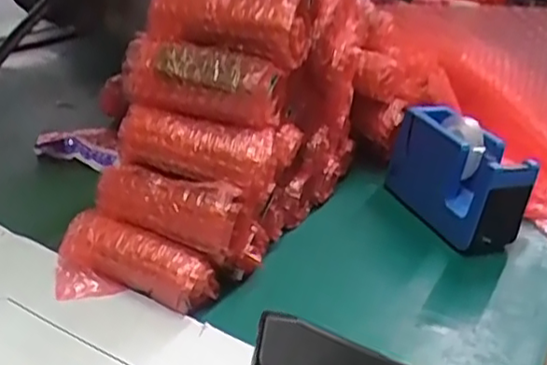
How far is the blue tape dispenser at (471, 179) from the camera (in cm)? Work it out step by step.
Edge pixels: (396, 137), (521, 222)
True span ≈ 13.1 cm
Apparent span = sqrt((521 - 396)^2 + (222 - 137)^2) = 151 px
Focal length ≈ 640 px
Depth = focal length * true span / apparent span = 640 * 13.1 / 151 = 55.5 cm
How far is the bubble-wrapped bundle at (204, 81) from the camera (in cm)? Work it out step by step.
Edge pixels: (122, 63), (283, 99)
True span ≈ 10.9 cm
Apparent span = sqrt((283 - 122)^2 + (99 - 63)^2) = 165 px
Depth = focal length * true span / apparent span = 640 * 10.9 / 165 = 42.3 cm
